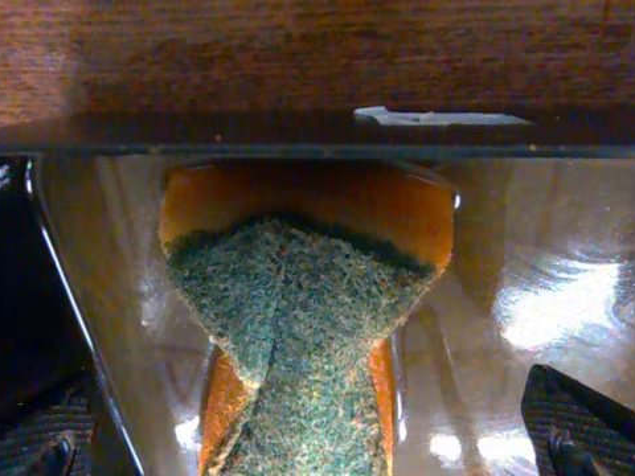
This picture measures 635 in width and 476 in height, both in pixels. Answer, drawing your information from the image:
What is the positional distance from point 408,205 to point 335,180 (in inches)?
0.56

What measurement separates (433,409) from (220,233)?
9.2 centimetres

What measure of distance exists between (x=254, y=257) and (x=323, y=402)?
35 mm

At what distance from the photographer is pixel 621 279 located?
10.1 centimetres

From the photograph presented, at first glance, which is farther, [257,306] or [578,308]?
[578,308]

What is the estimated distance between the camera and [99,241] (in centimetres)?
10.5

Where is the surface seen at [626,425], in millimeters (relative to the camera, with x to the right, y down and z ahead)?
(48, 29, 67)

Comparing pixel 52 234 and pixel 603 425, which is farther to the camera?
pixel 52 234

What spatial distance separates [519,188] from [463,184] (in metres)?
0.012

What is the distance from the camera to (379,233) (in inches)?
2.99

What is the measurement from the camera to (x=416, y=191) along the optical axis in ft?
0.265

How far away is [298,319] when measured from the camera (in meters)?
0.079

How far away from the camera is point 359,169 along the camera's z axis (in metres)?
0.078

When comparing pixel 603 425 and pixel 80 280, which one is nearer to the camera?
pixel 603 425

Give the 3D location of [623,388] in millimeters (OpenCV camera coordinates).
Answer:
(86, 42, 120)

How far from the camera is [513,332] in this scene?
0.366 feet

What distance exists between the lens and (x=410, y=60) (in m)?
0.080

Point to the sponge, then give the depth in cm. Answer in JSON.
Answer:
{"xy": [286, 317], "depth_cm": 7.9}
